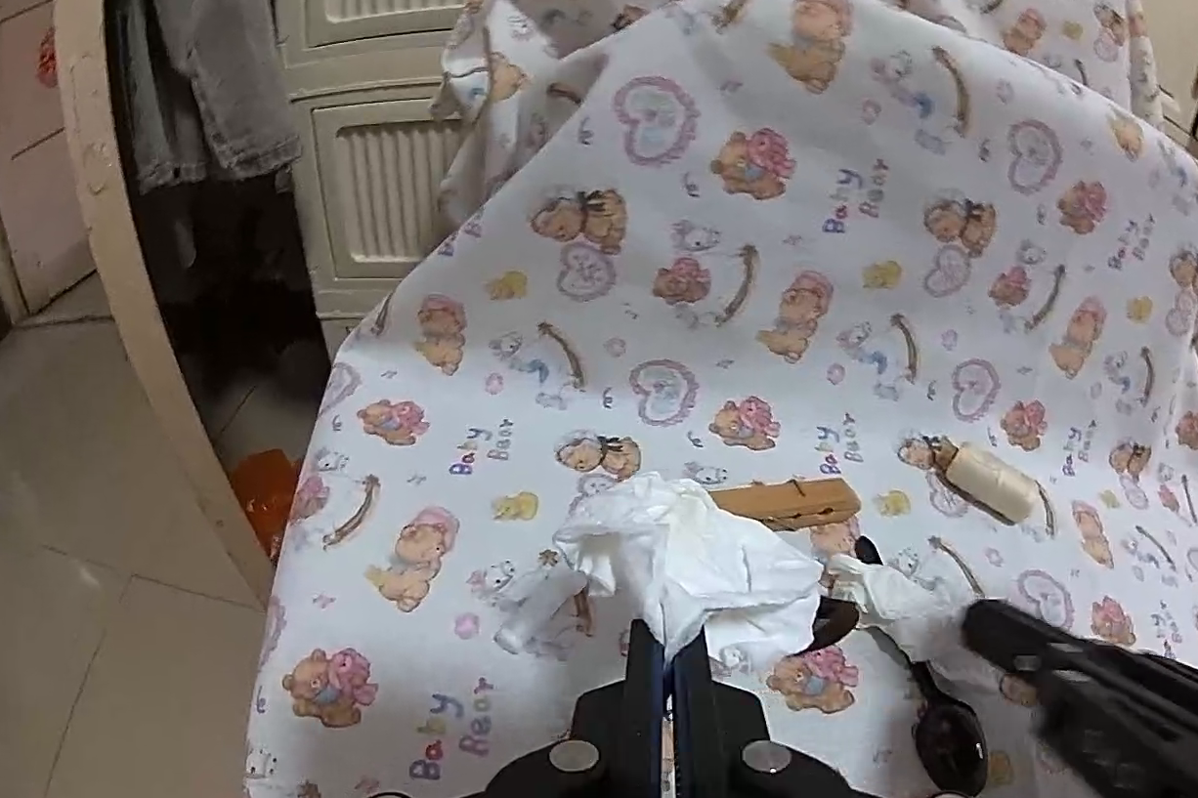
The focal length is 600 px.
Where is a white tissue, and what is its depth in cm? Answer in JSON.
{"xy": [696, 564], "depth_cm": 13.4}
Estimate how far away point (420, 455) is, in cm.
25.2
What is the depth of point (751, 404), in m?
0.292
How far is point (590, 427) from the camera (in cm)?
27.8
